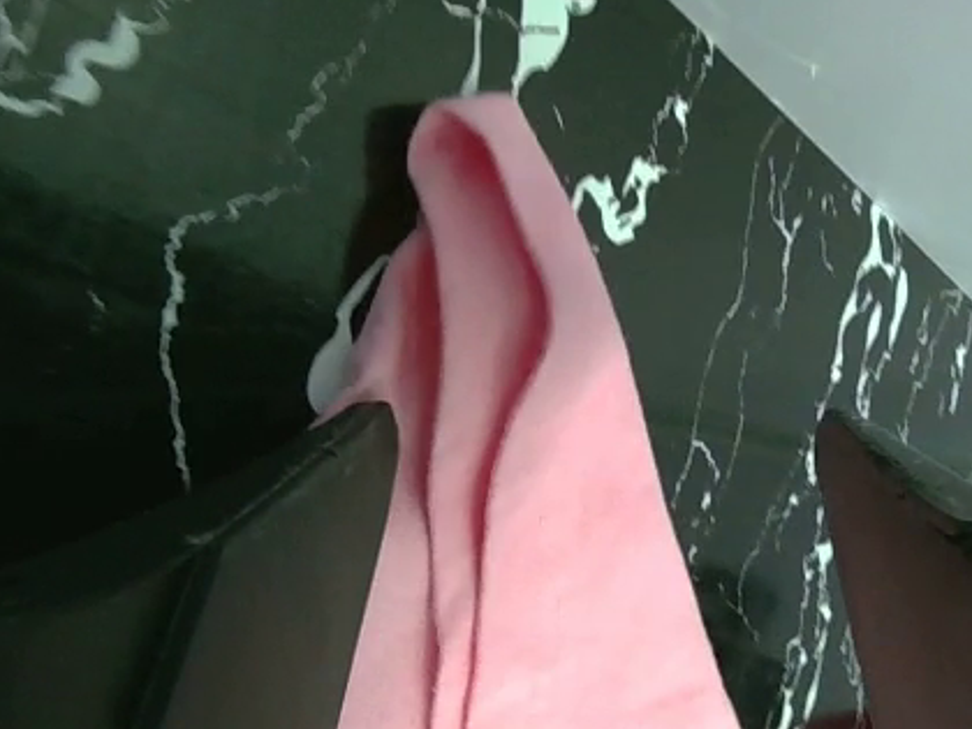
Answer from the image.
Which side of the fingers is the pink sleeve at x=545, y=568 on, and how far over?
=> 11 millimeters left
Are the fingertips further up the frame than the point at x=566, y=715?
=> yes
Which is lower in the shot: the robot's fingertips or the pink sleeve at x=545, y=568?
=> the pink sleeve at x=545, y=568
